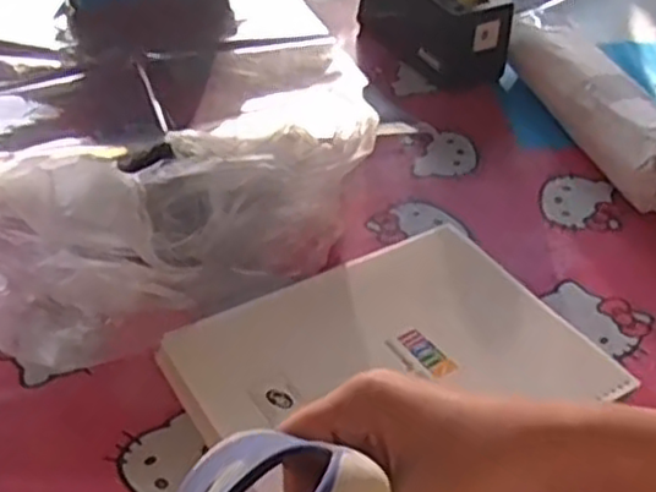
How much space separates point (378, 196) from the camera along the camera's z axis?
30.30 inches

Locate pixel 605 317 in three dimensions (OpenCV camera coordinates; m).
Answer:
(0.211, 0.054, 0.648)

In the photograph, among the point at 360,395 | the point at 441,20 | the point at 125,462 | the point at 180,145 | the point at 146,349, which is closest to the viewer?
the point at 360,395

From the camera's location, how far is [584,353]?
0.579 meters

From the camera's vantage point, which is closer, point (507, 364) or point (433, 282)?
point (507, 364)

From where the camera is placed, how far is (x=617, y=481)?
321 millimetres

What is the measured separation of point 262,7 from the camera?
112.3 centimetres

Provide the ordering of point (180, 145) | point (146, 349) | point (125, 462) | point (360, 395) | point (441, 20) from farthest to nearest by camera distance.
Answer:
point (441, 20) > point (180, 145) > point (146, 349) > point (125, 462) > point (360, 395)

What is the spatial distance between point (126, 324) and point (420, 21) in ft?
1.745

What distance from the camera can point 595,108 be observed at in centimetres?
80.8

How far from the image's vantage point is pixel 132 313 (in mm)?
586

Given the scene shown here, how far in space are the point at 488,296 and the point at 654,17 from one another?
0.638m

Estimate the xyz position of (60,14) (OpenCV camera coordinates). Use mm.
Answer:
(-363, -315, 1127)

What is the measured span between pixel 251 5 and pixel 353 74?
9.51 inches

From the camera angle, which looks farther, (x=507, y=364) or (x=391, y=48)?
(x=391, y=48)

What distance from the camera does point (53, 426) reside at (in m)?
0.560

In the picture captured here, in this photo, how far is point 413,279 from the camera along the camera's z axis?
2.091 ft

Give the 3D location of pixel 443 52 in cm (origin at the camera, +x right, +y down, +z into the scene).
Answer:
(13.1, -22.0, 95.6)

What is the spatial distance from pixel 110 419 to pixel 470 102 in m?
0.523

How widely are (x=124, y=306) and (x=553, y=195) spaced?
41.1 centimetres

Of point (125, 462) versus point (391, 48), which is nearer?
point (125, 462)

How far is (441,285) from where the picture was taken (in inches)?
24.95

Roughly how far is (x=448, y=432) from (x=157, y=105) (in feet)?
2.174
